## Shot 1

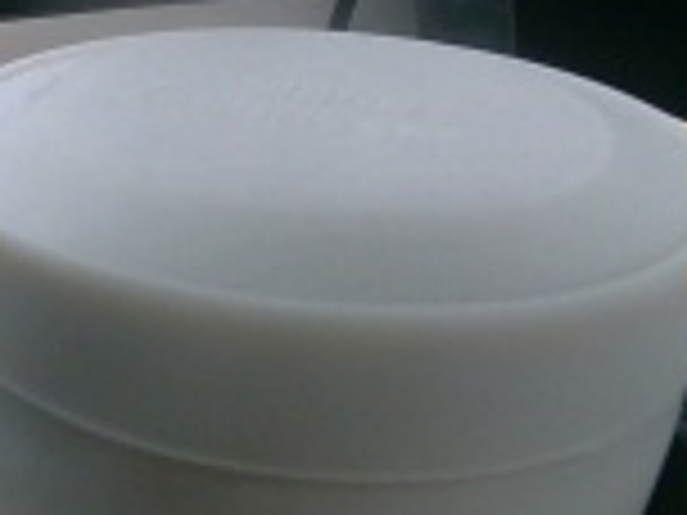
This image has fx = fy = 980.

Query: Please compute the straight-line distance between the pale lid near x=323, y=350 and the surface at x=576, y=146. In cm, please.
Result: Around 3.2 centimetres.
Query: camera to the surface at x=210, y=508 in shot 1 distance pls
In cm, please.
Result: Maybe 5.6 centimetres.
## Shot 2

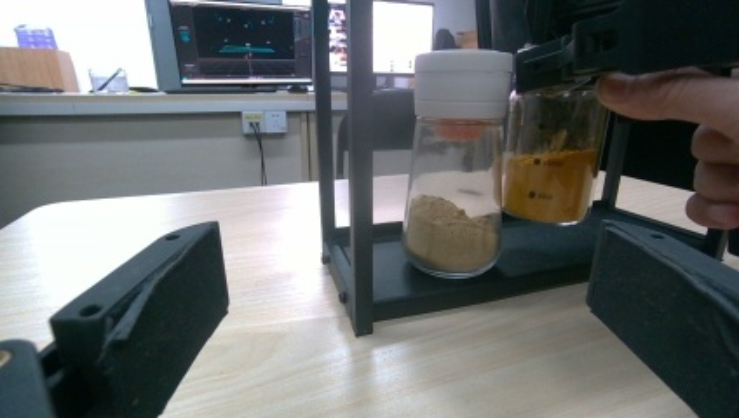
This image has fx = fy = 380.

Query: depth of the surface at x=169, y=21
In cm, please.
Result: Maybe 163.4 centimetres.
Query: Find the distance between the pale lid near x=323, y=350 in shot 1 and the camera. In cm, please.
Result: 5.1 centimetres.
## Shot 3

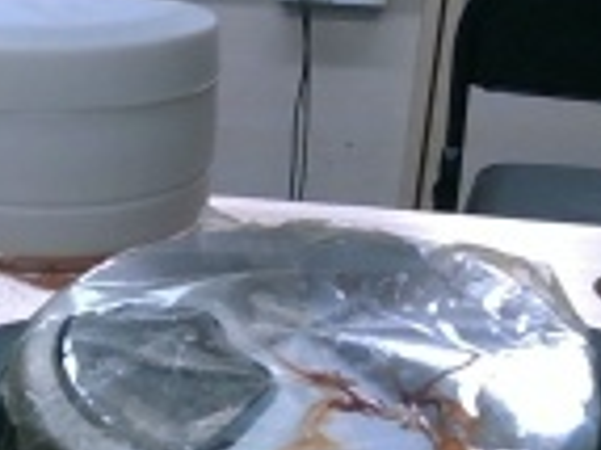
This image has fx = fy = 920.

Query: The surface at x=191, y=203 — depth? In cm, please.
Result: About 16.6 centimetres.
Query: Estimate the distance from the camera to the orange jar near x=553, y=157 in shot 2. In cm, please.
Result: Roughly 25.6 centimetres from the viewpoint.
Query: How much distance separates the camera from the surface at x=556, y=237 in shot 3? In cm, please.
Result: 57.2 centimetres, roughly.
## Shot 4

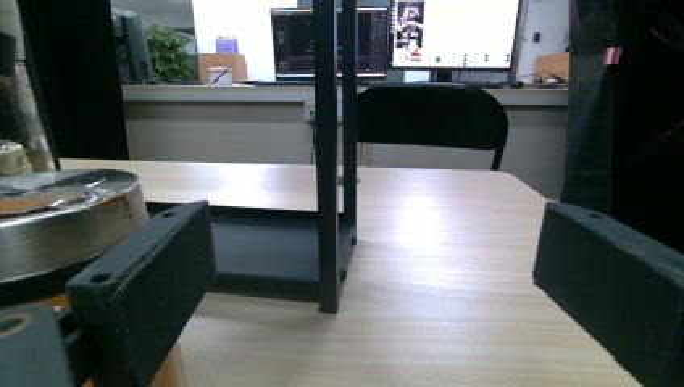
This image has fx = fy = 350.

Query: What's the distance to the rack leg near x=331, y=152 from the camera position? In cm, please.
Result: Somewhere near 17.9 centimetres.
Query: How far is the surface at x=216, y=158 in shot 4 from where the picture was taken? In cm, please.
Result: The depth is 177.1 centimetres.
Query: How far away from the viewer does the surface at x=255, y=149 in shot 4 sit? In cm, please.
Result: Maybe 174.0 centimetres.
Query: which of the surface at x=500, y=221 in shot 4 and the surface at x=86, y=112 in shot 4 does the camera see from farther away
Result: Looks like the surface at x=86, y=112 in shot 4.
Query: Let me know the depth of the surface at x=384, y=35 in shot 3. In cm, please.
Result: Approximately 161.3 centimetres.
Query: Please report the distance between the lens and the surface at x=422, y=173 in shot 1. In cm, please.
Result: Around 6.7 centimetres.
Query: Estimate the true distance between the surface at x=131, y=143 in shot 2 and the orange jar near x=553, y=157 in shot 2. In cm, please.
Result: roughly 155.0 centimetres
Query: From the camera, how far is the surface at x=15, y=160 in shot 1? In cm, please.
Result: Its depth is about 6.3 centimetres.
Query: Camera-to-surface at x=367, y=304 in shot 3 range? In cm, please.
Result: The camera is 9.2 centimetres from the surface at x=367, y=304 in shot 3.
